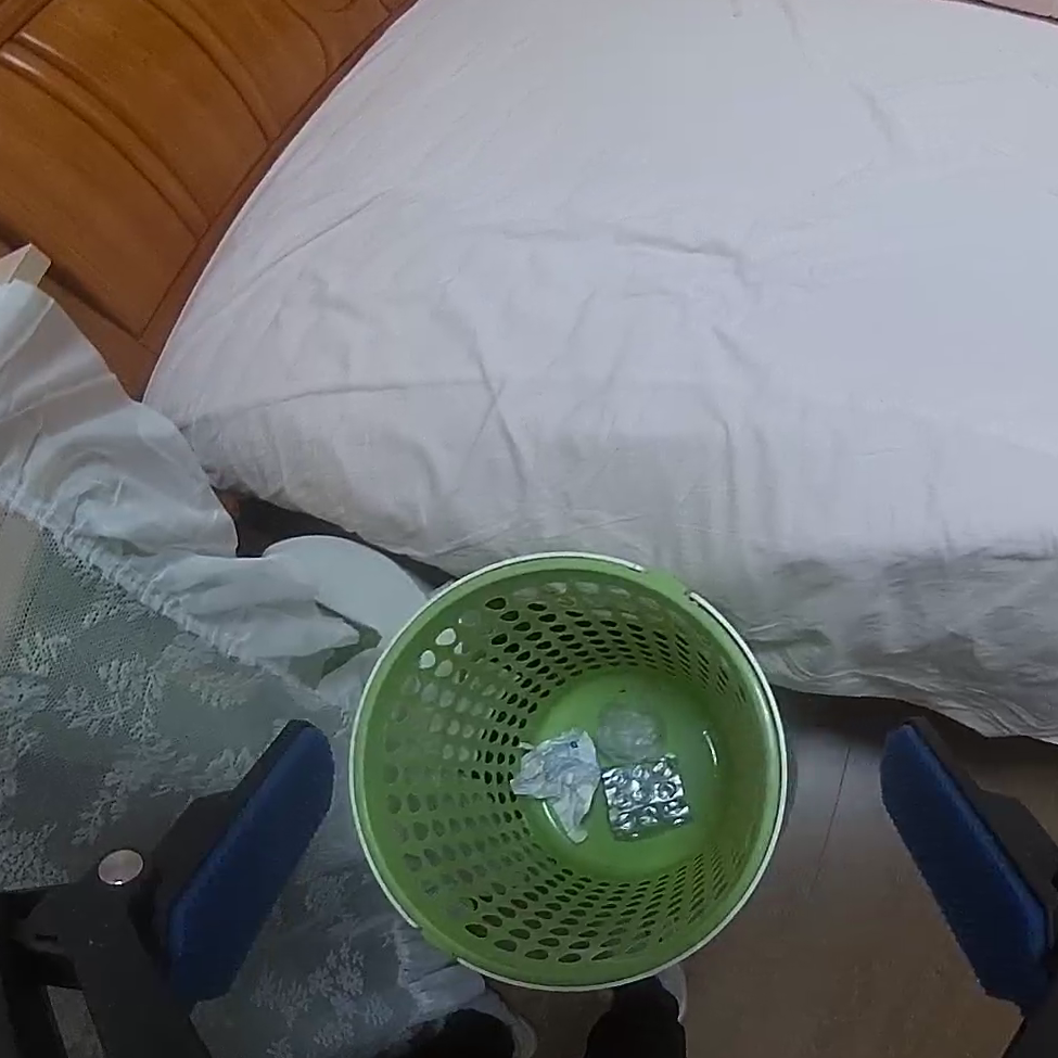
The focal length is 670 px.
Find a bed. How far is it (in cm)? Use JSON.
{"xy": [824, 314], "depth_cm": 46.0}
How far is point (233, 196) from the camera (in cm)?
69.5
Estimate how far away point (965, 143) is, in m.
0.50
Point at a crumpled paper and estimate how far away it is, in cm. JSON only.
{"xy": [558, 775], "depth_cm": 59.5}
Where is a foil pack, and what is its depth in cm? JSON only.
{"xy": [645, 798], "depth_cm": 57.6}
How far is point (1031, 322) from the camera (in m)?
0.42
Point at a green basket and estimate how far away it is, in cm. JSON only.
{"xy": [434, 803], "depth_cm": 45.4}
